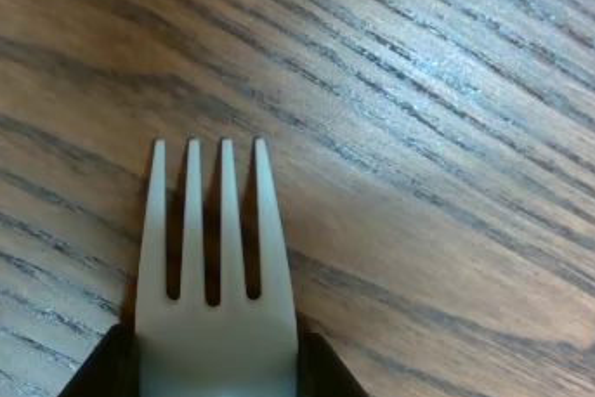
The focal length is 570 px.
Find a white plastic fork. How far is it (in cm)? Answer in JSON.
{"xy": [219, 351], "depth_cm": 8.9}
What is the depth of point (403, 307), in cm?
9.7
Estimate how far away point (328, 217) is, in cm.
9.3
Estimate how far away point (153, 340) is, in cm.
8.9
